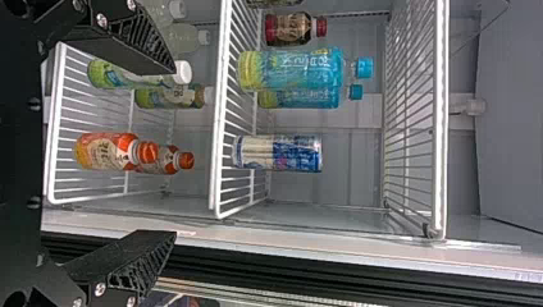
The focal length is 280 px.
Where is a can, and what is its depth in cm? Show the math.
Location: (274, 152)
Edge pixels: (233, 151), (322, 154)
Size in the image = sqrt((322 - 233)**2 + (154 - 151)**2) = 89 px
Physical size ~ 13.2 cm
Distance = focal length * physical size / size in the image = 280 * 13.2 / 89 = 41.5 cm
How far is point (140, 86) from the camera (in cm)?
49.3
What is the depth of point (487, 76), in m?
0.576
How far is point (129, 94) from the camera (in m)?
0.603
